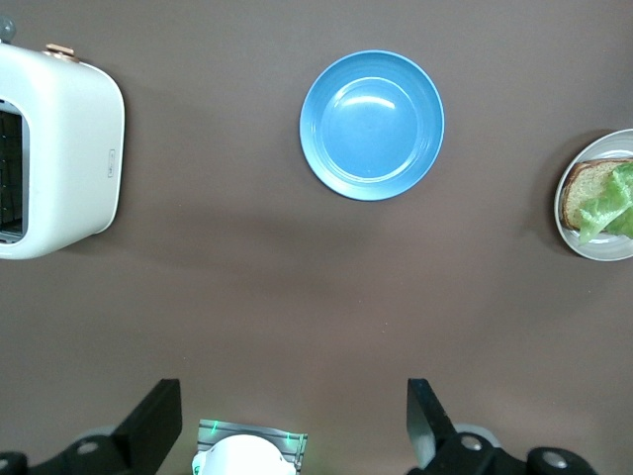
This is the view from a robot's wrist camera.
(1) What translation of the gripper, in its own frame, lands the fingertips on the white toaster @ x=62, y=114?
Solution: 10.2 in to the left, 6.9 in up and 9.8 in forward.
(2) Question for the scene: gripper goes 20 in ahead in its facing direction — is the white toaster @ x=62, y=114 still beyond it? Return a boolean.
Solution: False
